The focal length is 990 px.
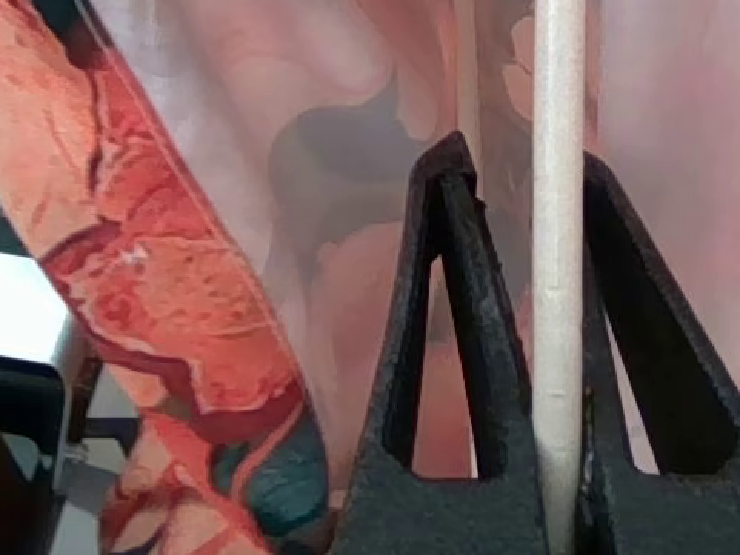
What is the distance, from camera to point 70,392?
0.452 meters

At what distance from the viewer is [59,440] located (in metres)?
0.449

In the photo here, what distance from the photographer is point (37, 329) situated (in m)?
0.467

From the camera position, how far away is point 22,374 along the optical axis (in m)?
0.456
